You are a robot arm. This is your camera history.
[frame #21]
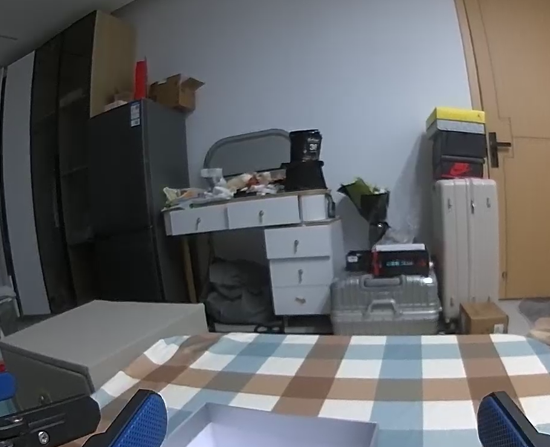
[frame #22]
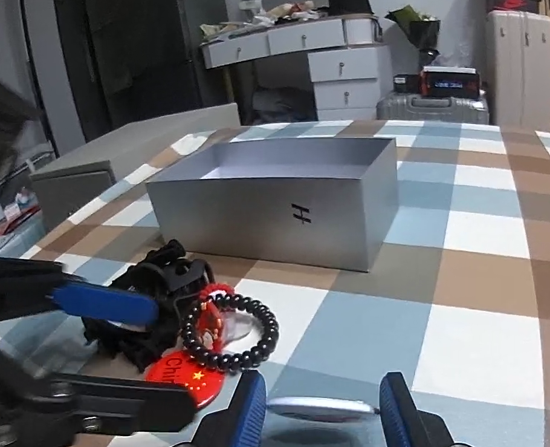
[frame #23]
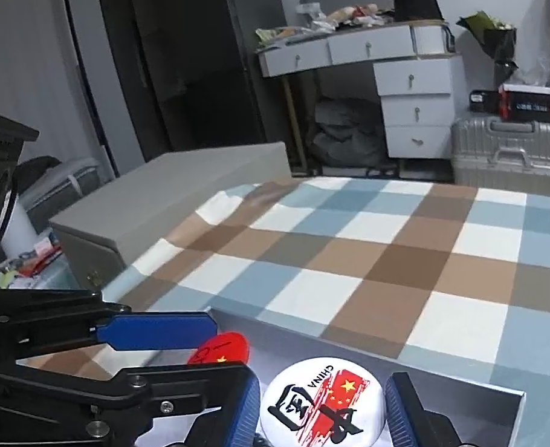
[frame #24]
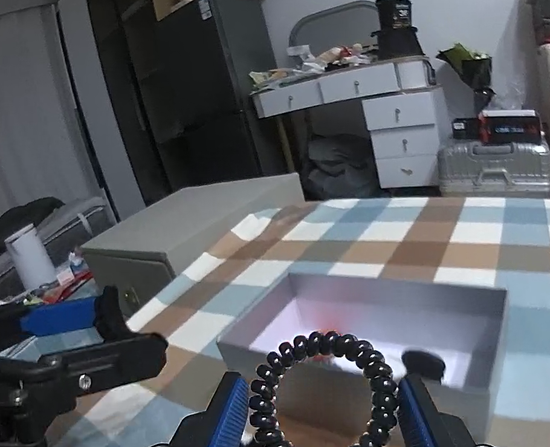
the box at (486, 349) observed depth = 0.23 meters.
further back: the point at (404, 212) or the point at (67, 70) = The point at (67, 70).
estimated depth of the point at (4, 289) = 1.25 meters.
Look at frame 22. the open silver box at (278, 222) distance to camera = 0.25 meters.
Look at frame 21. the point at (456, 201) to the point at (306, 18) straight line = 1.57 meters.
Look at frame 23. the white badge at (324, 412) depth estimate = 0.11 meters.
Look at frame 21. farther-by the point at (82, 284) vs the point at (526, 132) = 0.63 meters.
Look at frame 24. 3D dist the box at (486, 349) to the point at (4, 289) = 1.66 meters.
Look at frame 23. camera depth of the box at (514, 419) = 0.11 meters.
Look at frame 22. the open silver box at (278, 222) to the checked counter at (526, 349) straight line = 0.17 meters.
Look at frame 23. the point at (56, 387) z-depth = 0.10 meters.
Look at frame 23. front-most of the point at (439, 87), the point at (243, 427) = The point at (243, 427).
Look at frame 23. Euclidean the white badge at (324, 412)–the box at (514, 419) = 0.08 meters.
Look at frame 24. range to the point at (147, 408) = 0.29 meters.
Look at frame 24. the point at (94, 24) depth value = 2.50 meters.
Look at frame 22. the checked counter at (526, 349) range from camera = 0.15 meters.
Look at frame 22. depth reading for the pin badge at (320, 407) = 0.12 meters.
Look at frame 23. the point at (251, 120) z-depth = 2.04 meters.
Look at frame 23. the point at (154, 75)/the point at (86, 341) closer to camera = The point at (86, 341).
